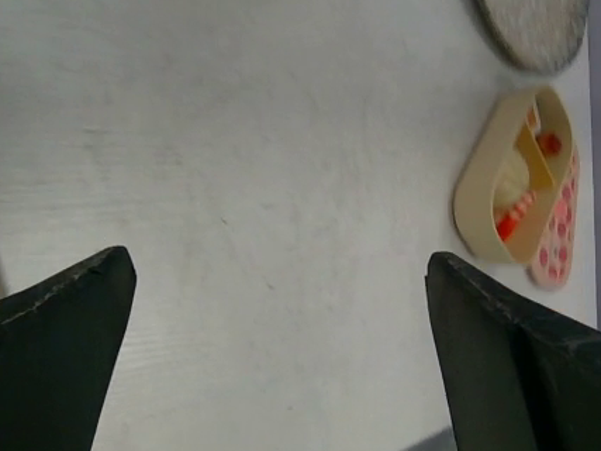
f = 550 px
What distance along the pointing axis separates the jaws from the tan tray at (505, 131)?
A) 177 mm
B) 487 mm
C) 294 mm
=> C) 294 mm
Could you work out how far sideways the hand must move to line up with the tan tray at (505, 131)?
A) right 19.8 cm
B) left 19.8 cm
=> A) right 19.8 cm
